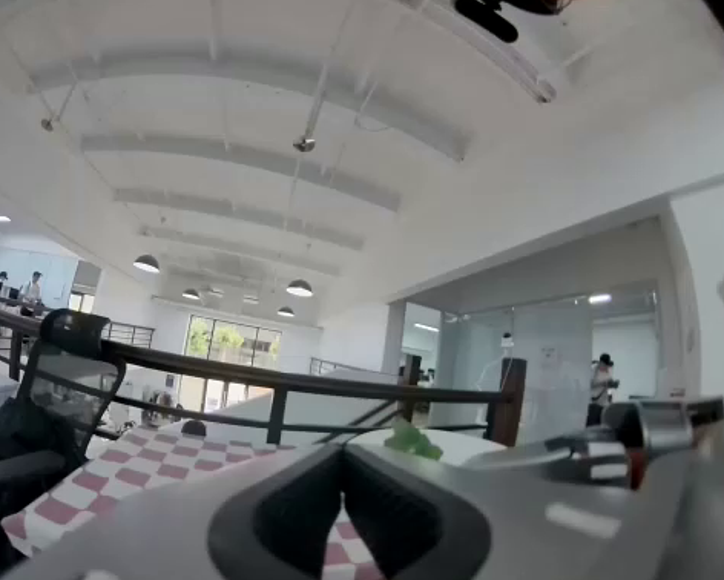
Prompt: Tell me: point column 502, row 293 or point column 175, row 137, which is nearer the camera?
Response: point column 175, row 137

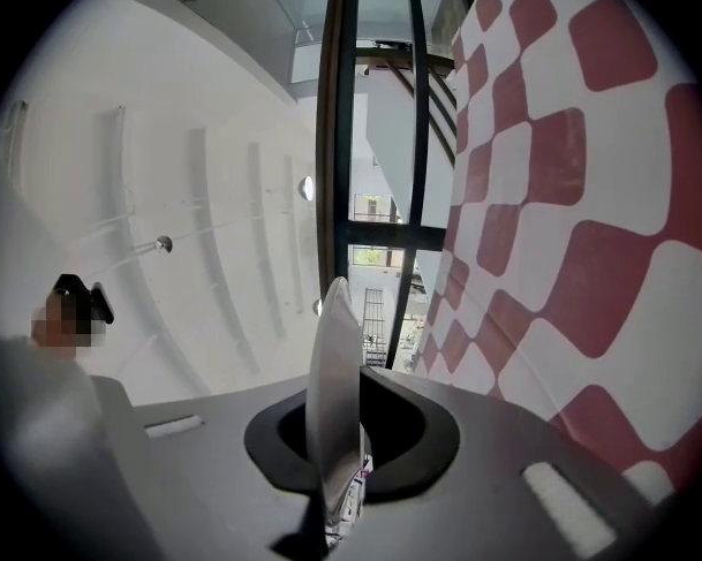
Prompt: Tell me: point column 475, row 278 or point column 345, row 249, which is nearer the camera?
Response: point column 475, row 278

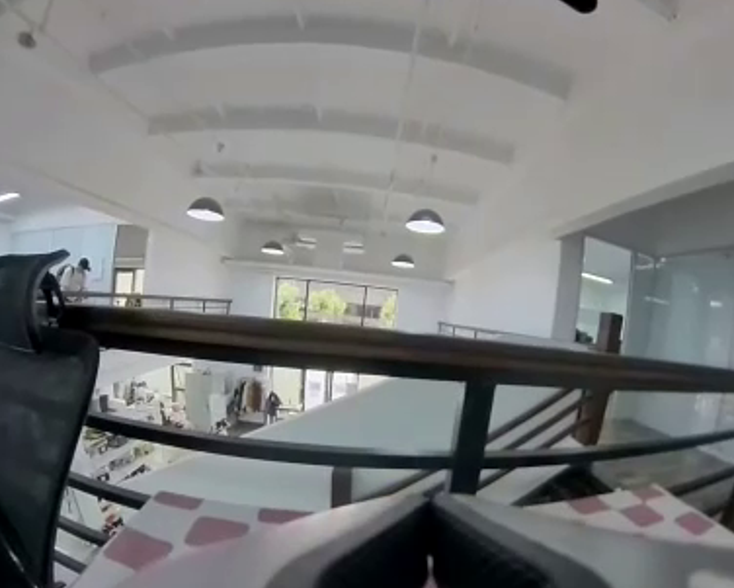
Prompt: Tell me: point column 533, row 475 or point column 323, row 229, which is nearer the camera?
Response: point column 533, row 475

